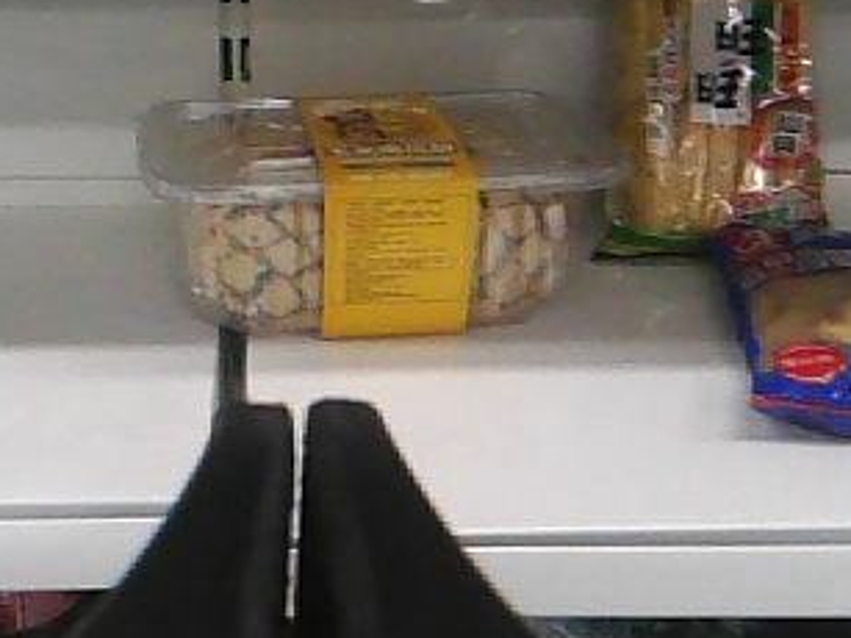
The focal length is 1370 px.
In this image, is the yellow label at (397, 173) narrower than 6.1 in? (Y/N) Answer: Y
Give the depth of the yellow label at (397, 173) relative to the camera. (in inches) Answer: 25.0 in
